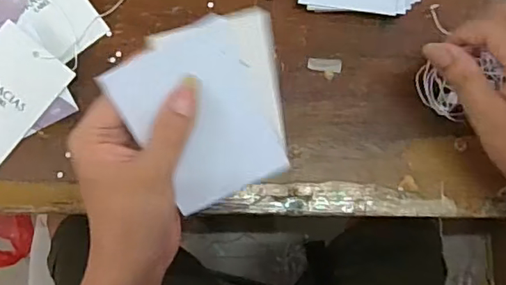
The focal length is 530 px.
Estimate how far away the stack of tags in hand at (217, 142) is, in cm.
29.3
